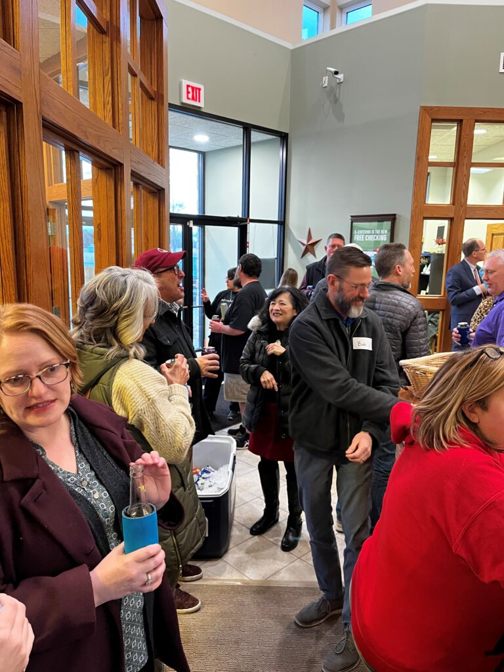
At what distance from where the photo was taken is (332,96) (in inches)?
267

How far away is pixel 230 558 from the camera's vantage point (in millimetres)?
2754

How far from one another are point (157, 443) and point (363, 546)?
2.56ft

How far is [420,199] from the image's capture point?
611 cm

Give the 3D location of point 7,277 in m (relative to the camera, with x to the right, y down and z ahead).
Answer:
(-0.84, -0.20, 1.57)

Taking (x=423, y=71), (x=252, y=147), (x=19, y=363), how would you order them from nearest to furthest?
(x=19, y=363) < (x=423, y=71) < (x=252, y=147)

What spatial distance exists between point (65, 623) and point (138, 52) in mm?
3558

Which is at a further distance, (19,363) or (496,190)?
(496,190)

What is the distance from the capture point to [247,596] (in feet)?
7.94

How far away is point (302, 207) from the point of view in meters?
7.38

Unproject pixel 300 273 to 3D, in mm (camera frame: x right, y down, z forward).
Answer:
(800, -1039, 7555)

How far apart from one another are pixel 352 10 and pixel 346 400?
9749 millimetres

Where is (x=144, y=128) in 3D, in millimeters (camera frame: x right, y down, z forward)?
(-892, -1710, 3764)

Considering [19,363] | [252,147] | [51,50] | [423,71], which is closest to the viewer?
[19,363]

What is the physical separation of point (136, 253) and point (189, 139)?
13.8 feet

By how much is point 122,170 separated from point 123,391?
175 cm

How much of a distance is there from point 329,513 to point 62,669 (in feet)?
4.63

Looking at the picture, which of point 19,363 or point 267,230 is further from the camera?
point 267,230

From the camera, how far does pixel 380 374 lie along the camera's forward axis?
7.17ft

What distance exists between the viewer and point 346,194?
6793 millimetres

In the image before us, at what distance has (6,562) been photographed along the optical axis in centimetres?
91

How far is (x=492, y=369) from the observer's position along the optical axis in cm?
113

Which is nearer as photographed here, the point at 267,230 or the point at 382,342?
the point at 382,342
